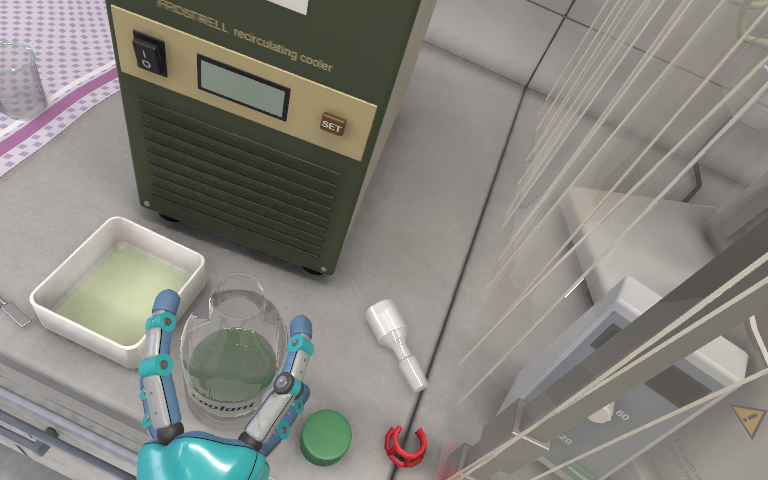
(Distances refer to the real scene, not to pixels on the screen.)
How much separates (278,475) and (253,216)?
249 mm

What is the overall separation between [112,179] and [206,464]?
1.416 feet

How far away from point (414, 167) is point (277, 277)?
11.12 inches

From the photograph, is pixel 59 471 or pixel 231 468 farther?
pixel 59 471

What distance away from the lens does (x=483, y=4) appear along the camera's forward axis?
0.903 meters

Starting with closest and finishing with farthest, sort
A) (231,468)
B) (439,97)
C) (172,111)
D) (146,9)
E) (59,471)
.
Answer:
(231,468)
(146,9)
(172,111)
(439,97)
(59,471)

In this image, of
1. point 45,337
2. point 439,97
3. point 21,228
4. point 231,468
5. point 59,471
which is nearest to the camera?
point 231,468

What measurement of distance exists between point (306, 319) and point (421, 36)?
15.49 inches

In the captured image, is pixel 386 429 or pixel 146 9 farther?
pixel 386 429

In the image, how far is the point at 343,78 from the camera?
39.1 centimetres

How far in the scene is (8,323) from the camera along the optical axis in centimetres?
49.2

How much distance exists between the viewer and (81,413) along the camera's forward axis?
2.124 ft

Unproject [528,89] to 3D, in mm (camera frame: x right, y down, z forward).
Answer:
(272, -283, 979)

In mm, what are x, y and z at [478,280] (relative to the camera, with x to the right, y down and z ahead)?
(121, 52, 668)

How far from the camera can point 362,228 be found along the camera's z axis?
26.46 inches

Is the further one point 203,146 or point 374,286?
point 374,286

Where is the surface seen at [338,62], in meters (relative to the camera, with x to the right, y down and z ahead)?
(-0.033, -0.130, 0.382)

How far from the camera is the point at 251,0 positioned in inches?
14.32

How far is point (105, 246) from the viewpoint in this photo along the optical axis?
0.545m

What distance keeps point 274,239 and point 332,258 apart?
0.065m

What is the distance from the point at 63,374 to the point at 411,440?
33.4 cm

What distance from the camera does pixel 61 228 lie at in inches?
22.26

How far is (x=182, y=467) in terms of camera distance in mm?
307
